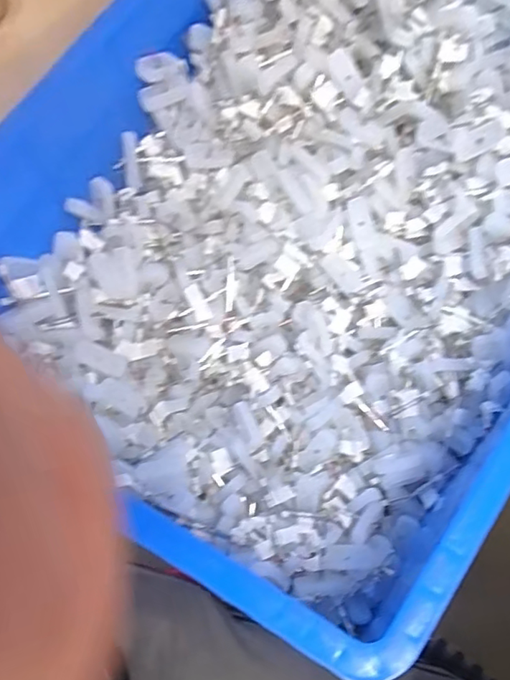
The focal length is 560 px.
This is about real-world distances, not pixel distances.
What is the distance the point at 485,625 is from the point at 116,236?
2.471 feet

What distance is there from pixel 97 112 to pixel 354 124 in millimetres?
214

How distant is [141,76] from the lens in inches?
21.07

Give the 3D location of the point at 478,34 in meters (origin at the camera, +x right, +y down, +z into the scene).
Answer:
(0.182, -0.231, 0.505)

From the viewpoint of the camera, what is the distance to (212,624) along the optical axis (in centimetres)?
40.5

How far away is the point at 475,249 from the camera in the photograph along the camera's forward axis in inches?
19.53

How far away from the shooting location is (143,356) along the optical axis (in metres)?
0.50

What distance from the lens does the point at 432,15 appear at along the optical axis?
1.683ft

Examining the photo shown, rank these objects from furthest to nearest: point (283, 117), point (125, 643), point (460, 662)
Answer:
point (283, 117), point (460, 662), point (125, 643)

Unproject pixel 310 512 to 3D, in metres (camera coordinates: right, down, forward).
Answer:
(0.048, 0.150, 0.453)

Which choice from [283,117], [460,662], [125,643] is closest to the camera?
[125,643]

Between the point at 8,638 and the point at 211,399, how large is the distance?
45.7cm

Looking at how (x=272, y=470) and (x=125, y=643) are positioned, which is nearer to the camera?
(x=125, y=643)

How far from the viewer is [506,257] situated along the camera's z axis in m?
0.47

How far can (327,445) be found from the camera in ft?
1.60

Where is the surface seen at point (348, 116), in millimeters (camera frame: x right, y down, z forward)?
(85, -180, 539)

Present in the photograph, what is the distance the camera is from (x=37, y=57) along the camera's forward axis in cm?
53.1

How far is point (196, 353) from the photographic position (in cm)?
52.3

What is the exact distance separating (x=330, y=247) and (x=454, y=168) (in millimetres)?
121

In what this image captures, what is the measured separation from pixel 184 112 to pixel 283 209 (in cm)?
11.5

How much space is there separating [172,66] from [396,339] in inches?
11.82

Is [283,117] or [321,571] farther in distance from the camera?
[283,117]
